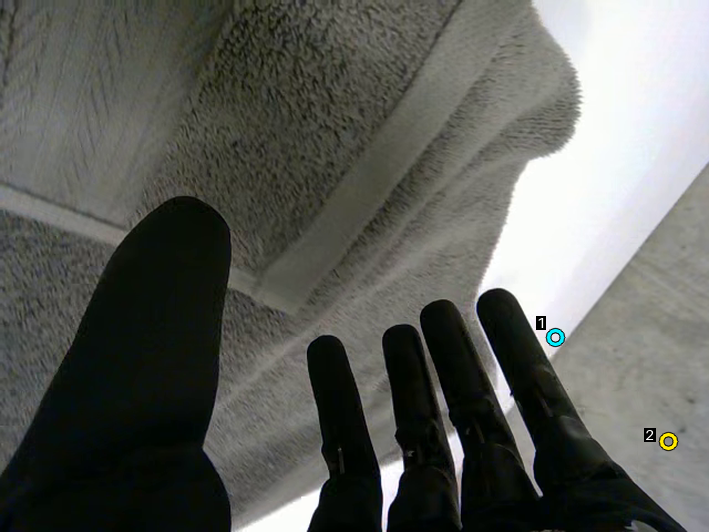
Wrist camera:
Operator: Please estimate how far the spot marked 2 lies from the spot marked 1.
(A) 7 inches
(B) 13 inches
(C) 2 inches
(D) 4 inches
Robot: A
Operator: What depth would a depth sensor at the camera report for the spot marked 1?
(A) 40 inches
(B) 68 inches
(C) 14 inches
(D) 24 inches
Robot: D
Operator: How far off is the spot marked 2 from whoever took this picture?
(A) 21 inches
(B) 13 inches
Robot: A
